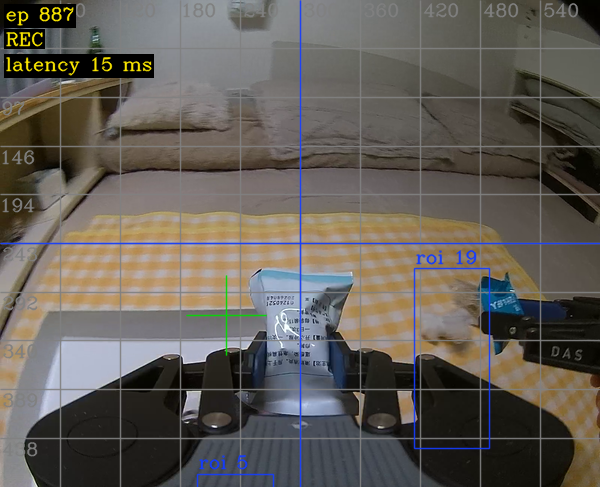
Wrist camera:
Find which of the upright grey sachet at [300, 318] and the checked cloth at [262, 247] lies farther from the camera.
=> The checked cloth.
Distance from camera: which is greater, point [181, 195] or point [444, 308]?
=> Point [181, 195].
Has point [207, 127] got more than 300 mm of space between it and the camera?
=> Yep.
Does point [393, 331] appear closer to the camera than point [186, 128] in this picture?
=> Yep.
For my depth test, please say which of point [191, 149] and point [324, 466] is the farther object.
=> Point [191, 149].
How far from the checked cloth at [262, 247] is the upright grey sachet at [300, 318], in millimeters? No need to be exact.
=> 357 mm.
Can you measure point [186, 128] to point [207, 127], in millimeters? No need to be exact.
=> 64 mm.
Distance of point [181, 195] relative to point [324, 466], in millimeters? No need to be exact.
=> 669 mm.
